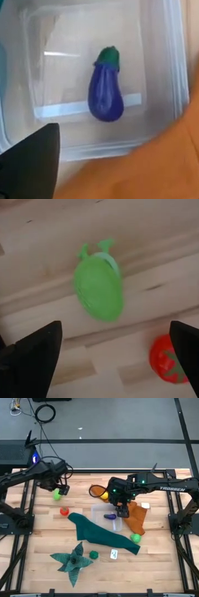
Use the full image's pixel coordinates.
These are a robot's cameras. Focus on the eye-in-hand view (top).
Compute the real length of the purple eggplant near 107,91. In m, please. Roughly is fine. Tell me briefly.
Around 0.07 m long.
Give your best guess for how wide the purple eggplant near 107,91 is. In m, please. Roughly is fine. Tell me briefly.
I'd say 0.03 m.
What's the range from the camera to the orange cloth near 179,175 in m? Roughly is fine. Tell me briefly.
0.25 m.
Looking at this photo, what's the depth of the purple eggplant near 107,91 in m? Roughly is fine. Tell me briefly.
About 0.27 m from the camera.
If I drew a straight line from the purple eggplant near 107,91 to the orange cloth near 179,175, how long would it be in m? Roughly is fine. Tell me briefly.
They're about 0.10 m apart.
